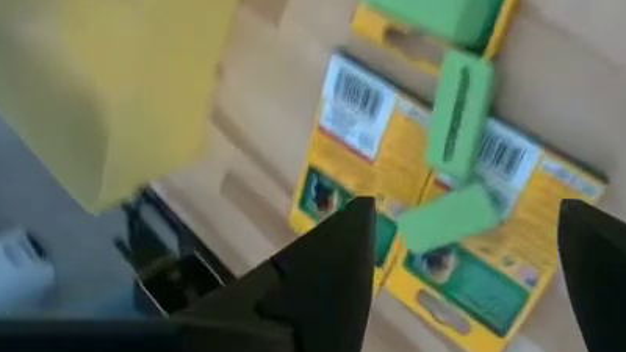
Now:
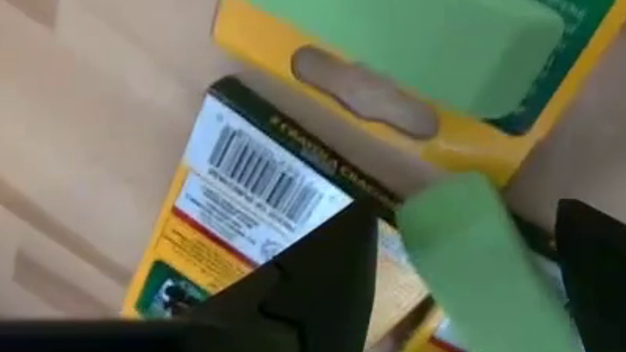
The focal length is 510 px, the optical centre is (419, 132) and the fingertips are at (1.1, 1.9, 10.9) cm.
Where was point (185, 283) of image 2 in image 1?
[323, 179]
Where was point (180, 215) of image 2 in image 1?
[321, 129]
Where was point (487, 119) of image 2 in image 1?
[464, 49]
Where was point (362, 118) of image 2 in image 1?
[407, 56]
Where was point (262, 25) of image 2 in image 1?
[371, 18]
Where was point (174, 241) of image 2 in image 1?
[318, 149]
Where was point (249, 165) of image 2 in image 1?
[351, 87]
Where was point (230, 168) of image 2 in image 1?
[343, 91]
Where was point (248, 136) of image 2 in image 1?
[351, 71]
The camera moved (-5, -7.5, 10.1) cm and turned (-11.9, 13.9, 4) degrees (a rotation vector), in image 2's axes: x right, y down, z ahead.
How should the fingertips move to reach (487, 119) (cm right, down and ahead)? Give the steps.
Match in image 1: (464, 49)
Lens distortion: small
Corrected for the turn = (464, 49) rotated by (11.9, -13.9, -4) degrees = (328, -66)
Shift in y = -66 − 119 = -185 px
Pixels from centre = -66 − 132 = -198 px
Depth = (focal length × move down − pixels from centre × move ahead) / shift = (510 × (-7.5) − (-198) × 10.1) / (-185) = (-3825 − (-1999.8)) / (-185) = -1825.2 / (-185) = 9.9 cm
Right of the camera = (x − centre x) × depth / focal length = (487 − 419) × 9.9 / 510 = 1.3 cm
Down from the camera = (y − centre y) × depth / focal length = (119 − 132) × 9.9 / 510 = -0.3 cm
From the fingertips = (right, down, depth) − fingertips = (1.3, -0.3, 9.9) − (1.1, 1.9, 10.9) = (0.2, -2.2, -1.0) cm
Between the fingers? no
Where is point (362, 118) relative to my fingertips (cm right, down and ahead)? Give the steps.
Match in image 1: (407, 56)
Lens distortion: small
Corrected for the turn = (407, 56) rotated by (11.9, -13.9, -4) degrees = (265, -57)
Shift in y = -57 − 118 = -175 px
Pixels from centre = -57 − 132 = -189 px
Depth = (focal length × move down − pixels from centre × move ahead) / shift = (510 × (-7.5) − (-189) × 10.1) / (-175) = (-3825 − (-1908.9)) / (-175) = -1916.1 / (-175) = 10.9 cm
Right of the camera = (x − centre x) × depth / focal length = (362 − 419) × 10.9 / 510 = -1.2 cm
Down from the camera = (y − centre y) × depth / focal length = (118 − 132) × 10.9 / 510 = -0.3 cm
From the fingertips = (right, down, depth) − fingertips = (-1.2, -0.3, 10.9) − (1.1, 1.9, 10.9) = (-2.3, -2.2, 0.0) cm
Between the fingers? no
